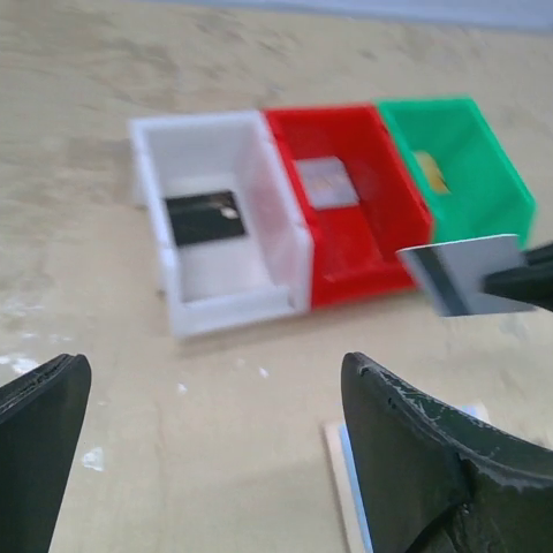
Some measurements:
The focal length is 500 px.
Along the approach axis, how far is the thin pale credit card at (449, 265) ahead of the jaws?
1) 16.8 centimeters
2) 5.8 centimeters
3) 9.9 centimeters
3) 9.9 centimeters

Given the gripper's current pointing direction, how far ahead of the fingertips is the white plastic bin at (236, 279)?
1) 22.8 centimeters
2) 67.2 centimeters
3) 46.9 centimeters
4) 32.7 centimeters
1) 22.8 centimeters

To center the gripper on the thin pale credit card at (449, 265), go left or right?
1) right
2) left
1) right

